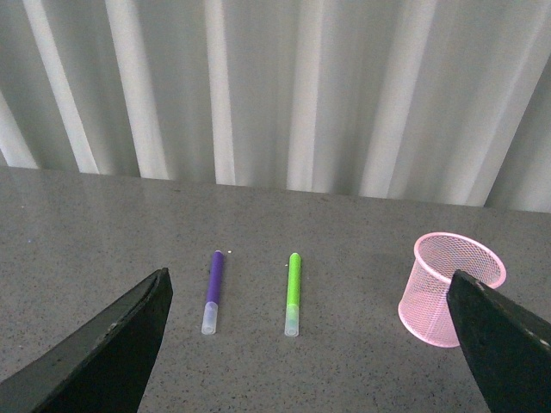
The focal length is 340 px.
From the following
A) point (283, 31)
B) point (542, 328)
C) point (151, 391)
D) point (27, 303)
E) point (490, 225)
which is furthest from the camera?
point (490, 225)

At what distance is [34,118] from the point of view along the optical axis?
2.257ft

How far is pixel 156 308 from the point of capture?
0.290ft

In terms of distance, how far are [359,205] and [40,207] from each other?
569mm

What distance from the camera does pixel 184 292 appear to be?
0.436m

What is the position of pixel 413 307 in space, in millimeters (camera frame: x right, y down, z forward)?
(156, 108, 386)

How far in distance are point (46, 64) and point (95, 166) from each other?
0.643 ft

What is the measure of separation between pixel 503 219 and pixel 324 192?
331mm

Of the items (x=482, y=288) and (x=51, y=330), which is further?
(x=51, y=330)

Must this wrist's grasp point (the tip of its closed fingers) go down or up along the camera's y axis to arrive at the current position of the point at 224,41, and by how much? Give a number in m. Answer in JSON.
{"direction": "up", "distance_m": 0.286}

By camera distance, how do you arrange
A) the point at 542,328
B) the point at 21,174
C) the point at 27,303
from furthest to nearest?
the point at 21,174
the point at 27,303
the point at 542,328

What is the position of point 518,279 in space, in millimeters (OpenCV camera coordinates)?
(349, 97, 488)

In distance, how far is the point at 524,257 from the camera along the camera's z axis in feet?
1.746

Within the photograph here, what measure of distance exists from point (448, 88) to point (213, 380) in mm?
574

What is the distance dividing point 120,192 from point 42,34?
28.2 cm

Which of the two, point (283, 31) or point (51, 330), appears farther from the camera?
point (283, 31)

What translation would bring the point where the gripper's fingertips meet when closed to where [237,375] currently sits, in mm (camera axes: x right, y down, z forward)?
(-47, 143, 241)

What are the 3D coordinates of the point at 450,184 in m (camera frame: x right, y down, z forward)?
(0.339, -0.053, 0.661)

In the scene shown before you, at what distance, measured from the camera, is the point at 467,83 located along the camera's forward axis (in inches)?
22.52

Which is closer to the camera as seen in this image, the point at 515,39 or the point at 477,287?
the point at 477,287

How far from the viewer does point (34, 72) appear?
24.96 inches

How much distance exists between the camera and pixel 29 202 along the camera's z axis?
605 millimetres

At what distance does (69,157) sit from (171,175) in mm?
238

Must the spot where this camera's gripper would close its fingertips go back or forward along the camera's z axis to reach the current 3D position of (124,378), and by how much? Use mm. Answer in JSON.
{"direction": "back", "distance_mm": 27}

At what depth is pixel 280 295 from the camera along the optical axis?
17.27 inches

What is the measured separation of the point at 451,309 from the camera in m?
0.099

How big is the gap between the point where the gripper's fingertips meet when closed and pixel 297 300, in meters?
0.329
